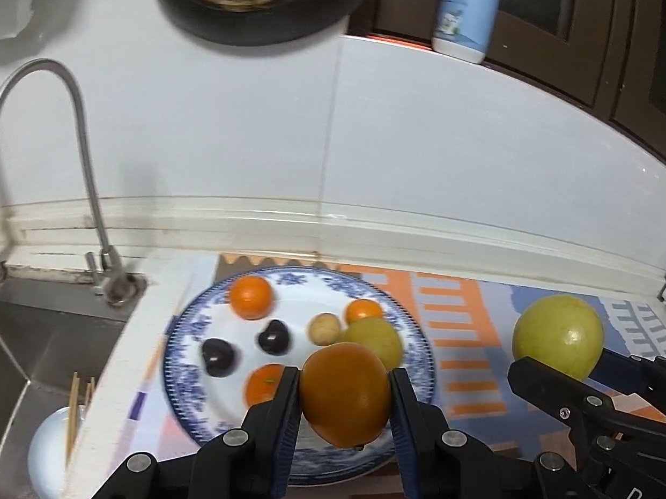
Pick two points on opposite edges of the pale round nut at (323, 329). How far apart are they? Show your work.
True span ≈ 2.9 cm
Edge pixels: (307, 334), (341, 324)
Apparent span = √((341 - 307)² + (334 - 324)²) = 35 px
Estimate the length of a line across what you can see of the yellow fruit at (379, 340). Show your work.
True span ≈ 4.6 cm
Edge pixels: (351, 322), (403, 356)
Apparent span = √((403 - 351)² + (356 - 322)²) = 62 px
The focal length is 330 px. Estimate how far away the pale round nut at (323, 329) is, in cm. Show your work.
Distance from the camera = focal length · true span / apparent span = 330 · 2.9 / 35 = 27.3 cm
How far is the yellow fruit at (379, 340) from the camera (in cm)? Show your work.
Distance from the camera = focal length · true span / apparent span = 330 · 4.6 / 62 = 24.5 cm
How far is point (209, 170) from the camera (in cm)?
31.9
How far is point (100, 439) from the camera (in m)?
0.173
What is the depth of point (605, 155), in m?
0.305
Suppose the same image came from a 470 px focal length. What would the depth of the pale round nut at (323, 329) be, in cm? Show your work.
Distance from the camera = focal length · true span / apparent span = 470 · 2.9 / 35 = 38.9 cm
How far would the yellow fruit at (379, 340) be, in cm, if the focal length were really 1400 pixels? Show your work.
Distance from the camera = focal length · true span / apparent span = 1400 · 4.6 / 62 = 103.9 cm
